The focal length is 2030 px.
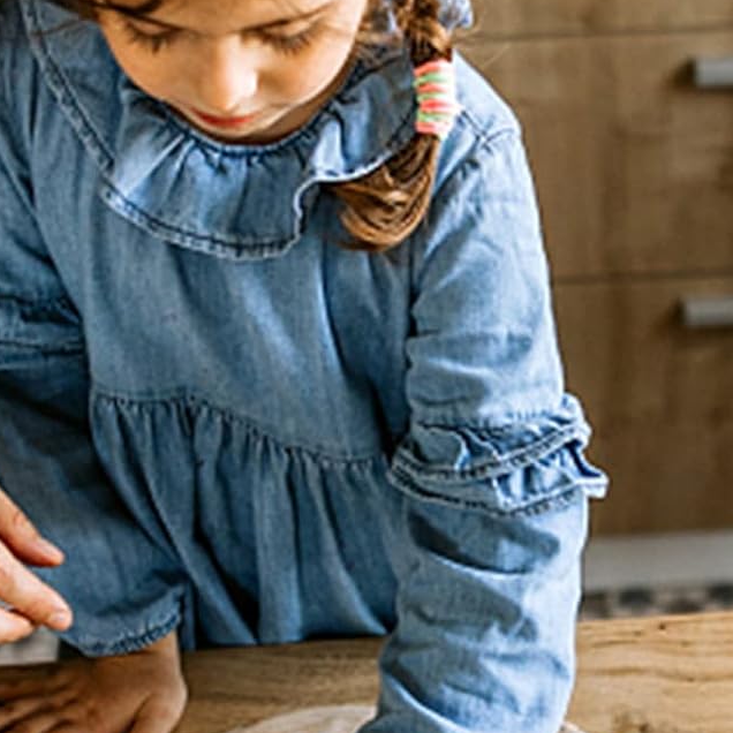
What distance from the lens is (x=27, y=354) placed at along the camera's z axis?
1208 millimetres

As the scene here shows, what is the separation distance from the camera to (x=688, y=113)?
2.11 meters

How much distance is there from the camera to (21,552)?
1.01 metres

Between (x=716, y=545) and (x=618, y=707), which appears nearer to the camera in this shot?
(x=618, y=707)

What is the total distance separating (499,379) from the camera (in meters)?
1.04

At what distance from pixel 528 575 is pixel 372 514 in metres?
0.17

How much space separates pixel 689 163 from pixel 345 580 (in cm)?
105

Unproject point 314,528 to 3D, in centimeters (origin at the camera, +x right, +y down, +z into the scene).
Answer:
(-3, 10, 119)

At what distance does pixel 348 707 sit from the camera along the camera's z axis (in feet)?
3.58

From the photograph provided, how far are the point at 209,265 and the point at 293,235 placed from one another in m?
0.07

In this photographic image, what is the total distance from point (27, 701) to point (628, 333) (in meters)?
1.26

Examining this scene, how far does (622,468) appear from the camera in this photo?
2356mm

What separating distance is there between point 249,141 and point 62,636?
12.1 inches

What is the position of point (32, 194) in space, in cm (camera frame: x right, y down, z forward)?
(-19, -10, 116)

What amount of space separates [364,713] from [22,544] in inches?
8.3

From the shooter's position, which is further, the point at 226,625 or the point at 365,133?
the point at 226,625

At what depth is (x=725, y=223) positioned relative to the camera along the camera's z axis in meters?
2.18

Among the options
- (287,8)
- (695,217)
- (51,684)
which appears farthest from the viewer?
(695,217)

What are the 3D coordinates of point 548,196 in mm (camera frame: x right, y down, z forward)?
(189, -177, 2155)

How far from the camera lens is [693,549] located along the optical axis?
2474 millimetres

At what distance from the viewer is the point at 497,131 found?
1.05 meters

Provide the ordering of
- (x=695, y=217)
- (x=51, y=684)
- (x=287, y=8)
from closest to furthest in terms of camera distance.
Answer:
1. (x=287, y=8)
2. (x=51, y=684)
3. (x=695, y=217)

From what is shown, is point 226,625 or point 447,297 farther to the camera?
point 226,625
